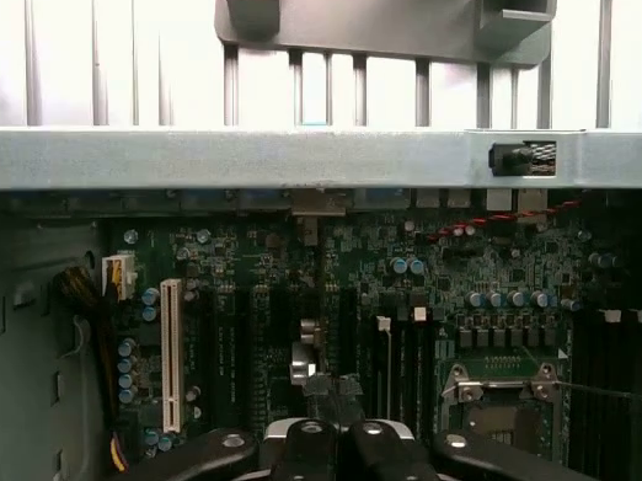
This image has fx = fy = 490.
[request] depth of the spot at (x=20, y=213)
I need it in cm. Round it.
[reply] That's 17 cm.
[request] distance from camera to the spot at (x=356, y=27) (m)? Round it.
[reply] The spot at (x=356, y=27) sits about 0.30 m away.
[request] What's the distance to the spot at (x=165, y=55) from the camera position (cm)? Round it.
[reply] The spot at (x=165, y=55) sits about 29 cm away.
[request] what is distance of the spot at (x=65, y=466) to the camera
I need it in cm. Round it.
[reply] It's about 23 cm away.
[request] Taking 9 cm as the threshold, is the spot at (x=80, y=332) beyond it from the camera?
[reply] Yes.
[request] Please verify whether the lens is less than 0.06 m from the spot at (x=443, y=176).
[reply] No.
